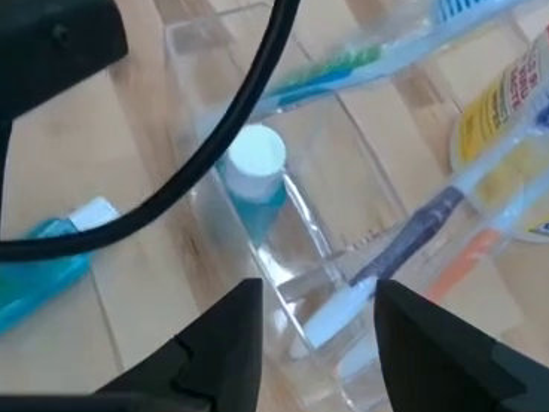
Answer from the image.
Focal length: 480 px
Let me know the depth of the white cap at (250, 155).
approx. 22.5 cm
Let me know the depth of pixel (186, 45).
approx. 30.9 cm
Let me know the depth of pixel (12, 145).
approx. 26.3 cm
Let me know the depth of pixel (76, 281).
approx. 24.3 cm
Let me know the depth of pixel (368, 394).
approx. 25.0 cm
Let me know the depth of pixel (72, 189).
approx. 26.0 cm
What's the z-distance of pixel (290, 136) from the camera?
approx. 29.9 cm
